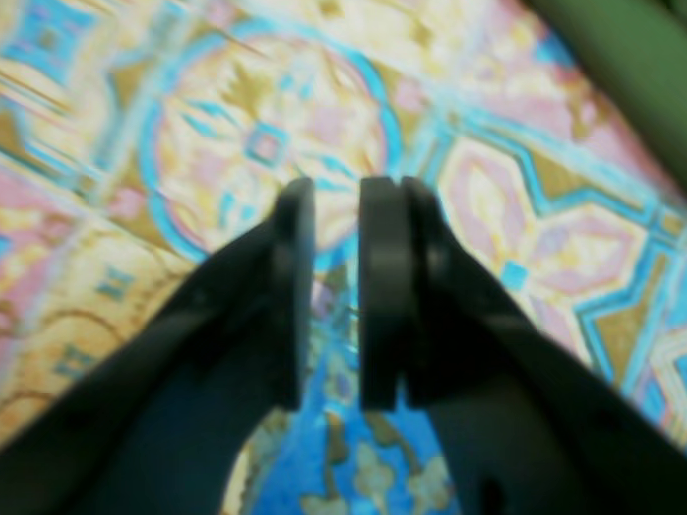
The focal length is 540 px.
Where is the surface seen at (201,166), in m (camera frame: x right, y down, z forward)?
(-0.046, -0.030, 0.179)

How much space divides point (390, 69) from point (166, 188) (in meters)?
0.08

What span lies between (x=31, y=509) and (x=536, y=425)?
5.4 cm

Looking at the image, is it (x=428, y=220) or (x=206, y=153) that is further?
(x=206, y=153)

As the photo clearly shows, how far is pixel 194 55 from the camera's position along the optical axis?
184mm

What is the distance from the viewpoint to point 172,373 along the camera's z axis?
7.1 centimetres

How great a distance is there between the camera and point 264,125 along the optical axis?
0.587ft

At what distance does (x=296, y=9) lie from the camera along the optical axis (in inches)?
7.23

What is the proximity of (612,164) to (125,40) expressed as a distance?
6.58 inches

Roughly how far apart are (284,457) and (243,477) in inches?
0.55

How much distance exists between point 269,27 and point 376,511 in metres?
0.16

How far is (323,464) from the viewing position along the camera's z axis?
164 mm

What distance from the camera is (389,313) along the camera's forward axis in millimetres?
93

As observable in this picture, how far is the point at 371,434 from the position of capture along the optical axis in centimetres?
16.3

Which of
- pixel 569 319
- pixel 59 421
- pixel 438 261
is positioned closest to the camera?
pixel 59 421

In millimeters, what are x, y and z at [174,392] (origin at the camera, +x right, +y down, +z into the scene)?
(-22, 17, 71)

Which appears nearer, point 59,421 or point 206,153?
point 59,421

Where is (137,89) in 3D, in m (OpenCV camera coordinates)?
(-0.070, -0.057, 0.185)

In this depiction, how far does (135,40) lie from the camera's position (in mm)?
187

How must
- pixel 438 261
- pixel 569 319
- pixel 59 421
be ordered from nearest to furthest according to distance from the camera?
pixel 59 421, pixel 438 261, pixel 569 319

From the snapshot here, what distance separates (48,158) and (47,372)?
0.07 metres

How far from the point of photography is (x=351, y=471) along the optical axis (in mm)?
163

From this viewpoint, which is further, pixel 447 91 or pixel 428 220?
pixel 447 91
